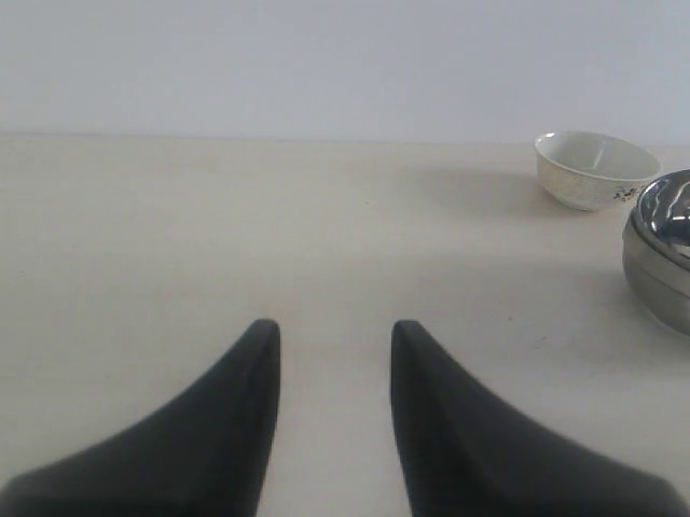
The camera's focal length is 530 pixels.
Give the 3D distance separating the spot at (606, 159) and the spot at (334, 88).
0.322 metres
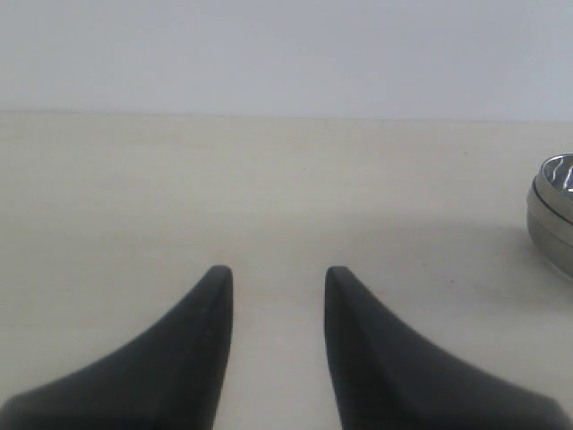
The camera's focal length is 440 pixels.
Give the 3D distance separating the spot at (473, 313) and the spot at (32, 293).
0.357 metres
